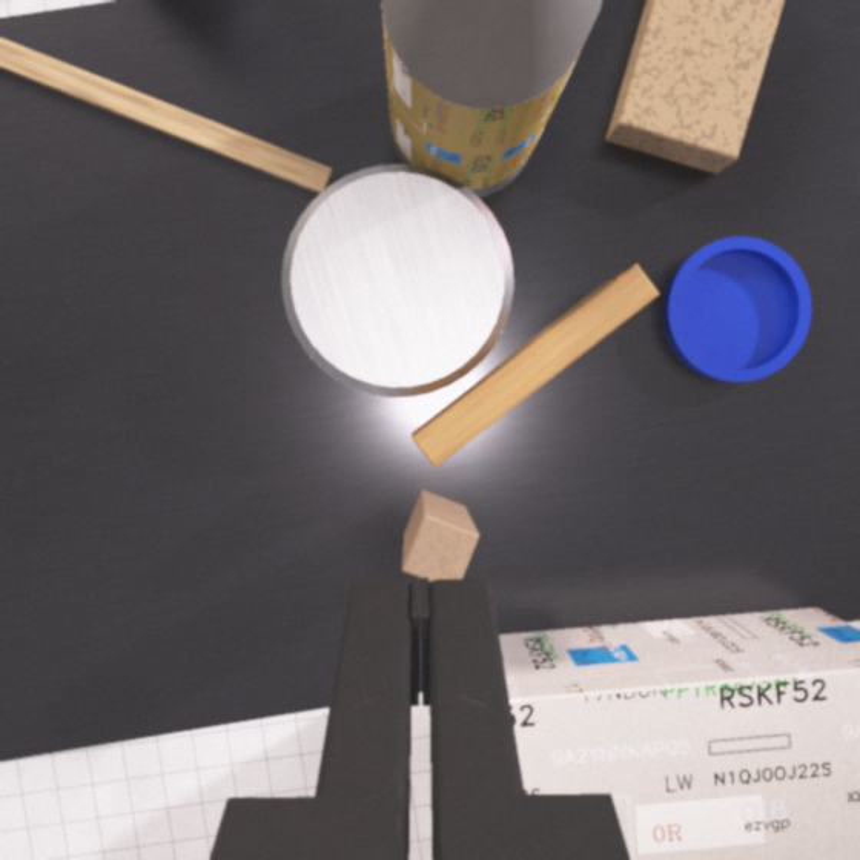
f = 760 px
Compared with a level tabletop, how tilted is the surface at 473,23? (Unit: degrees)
63 deg
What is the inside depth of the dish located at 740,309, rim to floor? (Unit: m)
0.007m
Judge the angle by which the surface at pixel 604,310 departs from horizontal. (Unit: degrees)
0 deg
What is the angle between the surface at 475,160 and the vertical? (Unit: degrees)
0 deg
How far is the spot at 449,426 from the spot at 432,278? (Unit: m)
0.056m
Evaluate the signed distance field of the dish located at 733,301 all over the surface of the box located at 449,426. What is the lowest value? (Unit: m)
0.017m
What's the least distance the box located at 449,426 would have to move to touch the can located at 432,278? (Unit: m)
0.005m
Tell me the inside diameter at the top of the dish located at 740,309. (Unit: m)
0.048m
